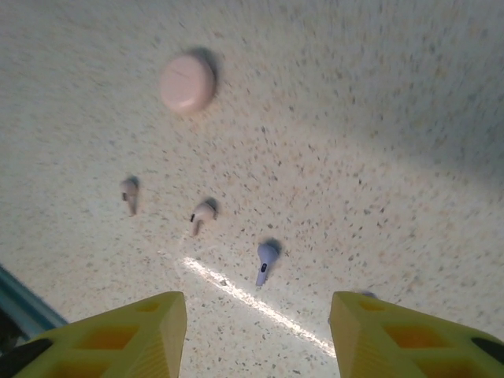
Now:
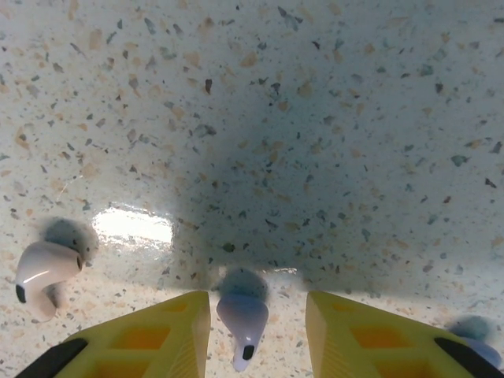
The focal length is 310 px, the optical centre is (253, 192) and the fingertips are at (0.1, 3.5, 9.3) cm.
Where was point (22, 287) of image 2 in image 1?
[194, 215]
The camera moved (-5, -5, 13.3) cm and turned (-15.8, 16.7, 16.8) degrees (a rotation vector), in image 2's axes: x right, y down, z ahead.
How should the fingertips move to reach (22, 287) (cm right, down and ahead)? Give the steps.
Same point in image 1: (194, 215)
Lens distortion: small
With the camera's turn undone = (194, 215) rotated by (15.8, -16.7, -16.8) degrees = (89, 160)
Disparity in y = 160 − 287 = -127 px
Pixels from centre = 160 − 192 = -32 px
Depth = (focal length × move down − pixels from centre × move ahead) / disparity = (310 × (-5) − (-32) × 13.3) / (-127) = (-1550 − (-425.6)) / (-127) = -1124.4 / (-127) = 8.9 cm
Right of the camera ≈ -6.8 cm
Down from the camera ≈ 2.8 cm
From the fingertips = (right, down, depth) − fingertips = (-6.8, 2.8, 8.9) − (0.1, 3.5, 9.3) = (-6.9, -0.7, -0.4) cm
Between the fingers? no
